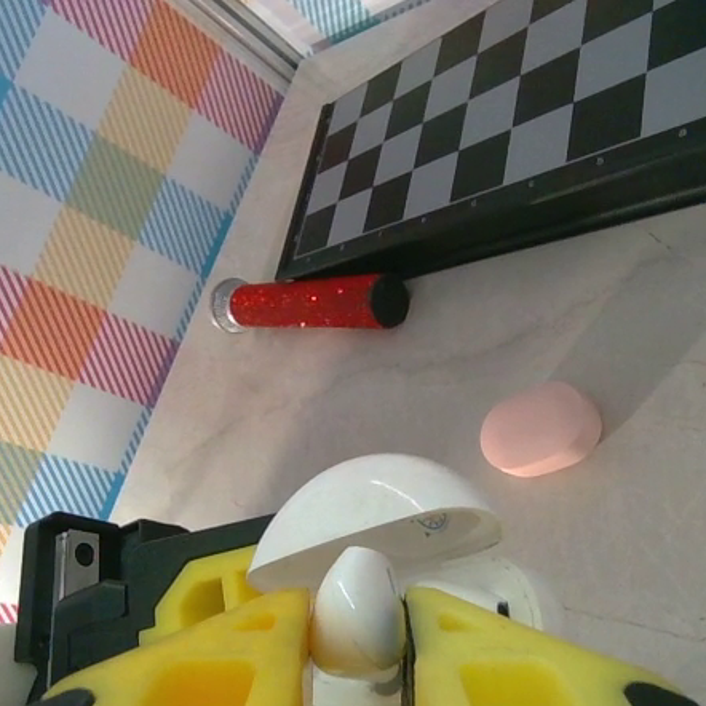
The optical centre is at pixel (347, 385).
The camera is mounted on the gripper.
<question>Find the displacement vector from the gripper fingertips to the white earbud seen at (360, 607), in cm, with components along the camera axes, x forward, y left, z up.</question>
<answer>-1.4, 0.0, 0.7</answer>
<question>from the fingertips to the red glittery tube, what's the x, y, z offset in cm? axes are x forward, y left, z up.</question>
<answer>33.1, -1.5, 9.3</answer>
